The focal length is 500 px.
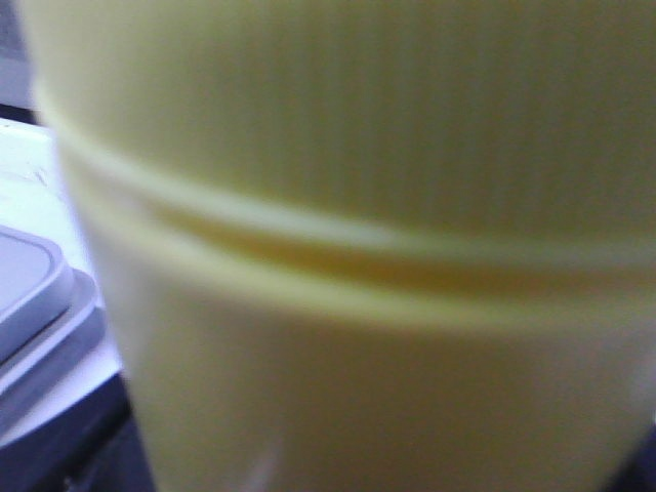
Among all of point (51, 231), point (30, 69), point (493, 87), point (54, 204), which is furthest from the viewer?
point (30, 69)

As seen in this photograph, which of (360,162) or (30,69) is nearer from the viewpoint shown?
(360,162)

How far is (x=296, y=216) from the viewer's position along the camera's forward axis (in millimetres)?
171

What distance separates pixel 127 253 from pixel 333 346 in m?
0.120

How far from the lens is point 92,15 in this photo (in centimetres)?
17.9

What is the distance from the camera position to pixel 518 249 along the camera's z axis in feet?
0.561

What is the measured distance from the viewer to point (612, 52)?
15.7 cm

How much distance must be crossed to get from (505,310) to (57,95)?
204 mm

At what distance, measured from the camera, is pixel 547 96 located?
161 mm

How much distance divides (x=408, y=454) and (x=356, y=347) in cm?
2.6

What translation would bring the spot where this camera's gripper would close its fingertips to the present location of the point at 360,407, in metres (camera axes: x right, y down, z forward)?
(0.004, 0.000, -0.022)

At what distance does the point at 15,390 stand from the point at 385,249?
13.7cm

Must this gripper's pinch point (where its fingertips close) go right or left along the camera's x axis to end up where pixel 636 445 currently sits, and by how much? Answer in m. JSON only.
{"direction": "right", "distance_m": 0.040}

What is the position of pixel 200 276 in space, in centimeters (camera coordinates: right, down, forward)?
(-3.8, 1.3, 15.4)

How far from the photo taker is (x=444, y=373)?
99 mm

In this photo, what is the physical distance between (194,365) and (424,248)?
8.6 centimetres

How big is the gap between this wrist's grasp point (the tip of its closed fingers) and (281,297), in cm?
2.7

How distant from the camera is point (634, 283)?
0.172 m

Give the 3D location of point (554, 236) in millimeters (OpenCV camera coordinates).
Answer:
(79, 1, 176)

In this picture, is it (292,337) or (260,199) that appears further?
(260,199)

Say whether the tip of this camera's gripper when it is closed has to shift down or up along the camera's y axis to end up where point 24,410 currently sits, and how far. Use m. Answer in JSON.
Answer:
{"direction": "down", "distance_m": 0.030}

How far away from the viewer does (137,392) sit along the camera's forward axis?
9.3 centimetres

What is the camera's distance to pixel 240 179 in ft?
0.572

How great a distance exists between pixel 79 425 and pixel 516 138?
0.145 m

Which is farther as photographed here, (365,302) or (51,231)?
(51,231)

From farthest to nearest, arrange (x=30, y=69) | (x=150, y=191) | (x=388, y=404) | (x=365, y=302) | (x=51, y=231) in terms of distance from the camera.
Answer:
(x=30, y=69), (x=51, y=231), (x=150, y=191), (x=365, y=302), (x=388, y=404)

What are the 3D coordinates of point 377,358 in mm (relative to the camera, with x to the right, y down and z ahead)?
(11, 26, 105)
